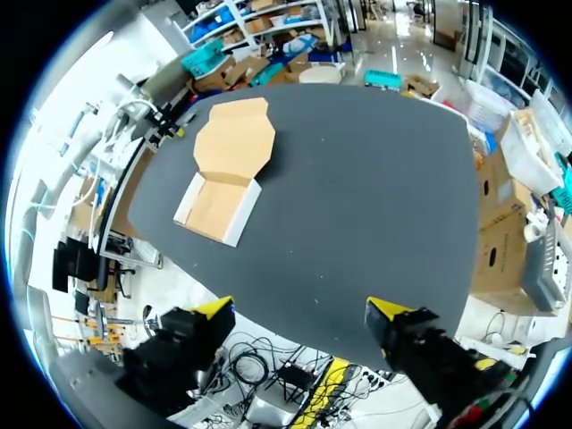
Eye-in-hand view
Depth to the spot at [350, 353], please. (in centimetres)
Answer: 26.2 cm
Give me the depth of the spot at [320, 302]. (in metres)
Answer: 0.304 m
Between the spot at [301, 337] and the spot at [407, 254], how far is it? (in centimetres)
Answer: 23.6 cm
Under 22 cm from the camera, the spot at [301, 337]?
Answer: nope
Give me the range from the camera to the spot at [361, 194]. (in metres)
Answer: 0.342 m
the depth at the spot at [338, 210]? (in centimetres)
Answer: 34.4 cm
